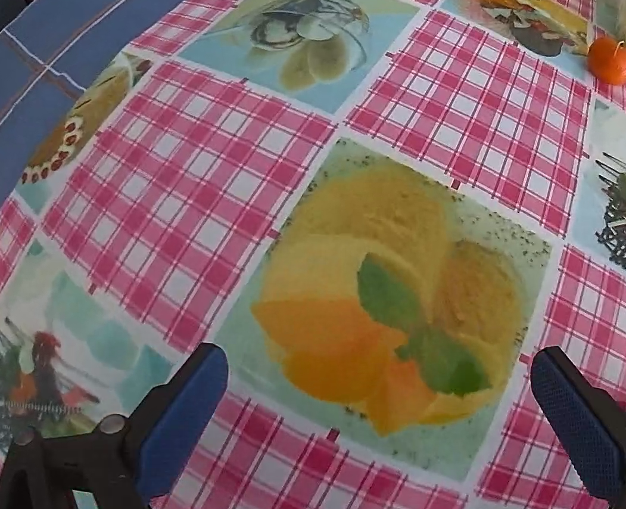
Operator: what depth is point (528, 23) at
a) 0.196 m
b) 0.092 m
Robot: a) 0.196 m
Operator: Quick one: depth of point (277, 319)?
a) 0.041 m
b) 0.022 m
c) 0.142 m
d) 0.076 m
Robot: c) 0.142 m
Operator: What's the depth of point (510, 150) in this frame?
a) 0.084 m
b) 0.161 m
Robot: b) 0.161 m
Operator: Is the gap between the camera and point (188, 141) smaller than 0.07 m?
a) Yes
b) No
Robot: b) No
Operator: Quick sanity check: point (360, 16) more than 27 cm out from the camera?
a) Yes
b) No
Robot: b) No
